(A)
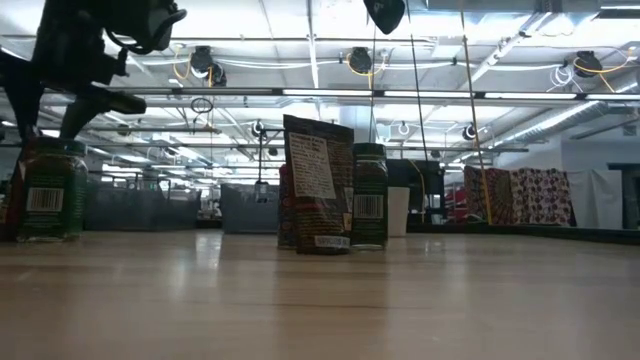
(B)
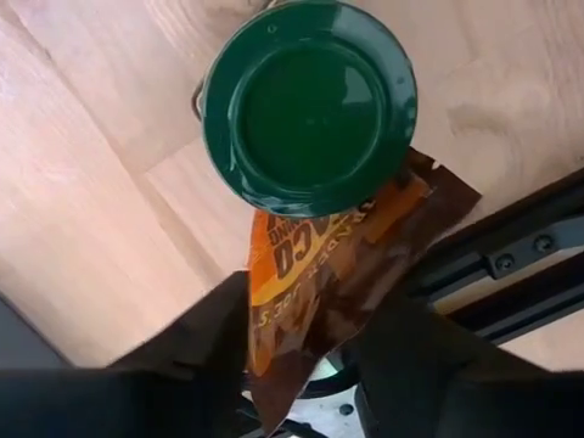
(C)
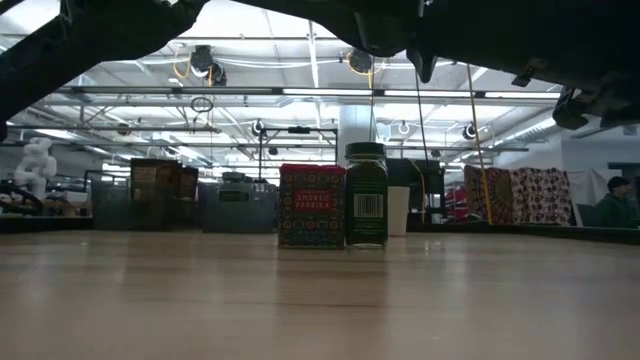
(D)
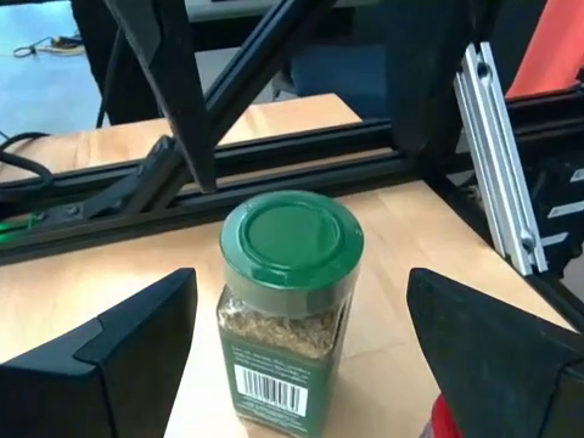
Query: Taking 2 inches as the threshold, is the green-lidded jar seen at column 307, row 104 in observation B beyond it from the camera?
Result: Yes.
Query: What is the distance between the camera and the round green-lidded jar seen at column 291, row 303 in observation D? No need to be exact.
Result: That's 4 inches.
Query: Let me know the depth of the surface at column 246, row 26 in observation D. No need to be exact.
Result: Looks like 21 inches.
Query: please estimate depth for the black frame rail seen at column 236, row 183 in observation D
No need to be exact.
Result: About 12 inches from the camera.
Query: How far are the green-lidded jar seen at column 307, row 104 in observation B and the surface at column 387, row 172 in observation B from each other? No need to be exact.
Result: Roughly 1 inch in a straight line.
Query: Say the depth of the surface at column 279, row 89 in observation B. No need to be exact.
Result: The surface at column 279, row 89 in observation B sits about 3 inches away.
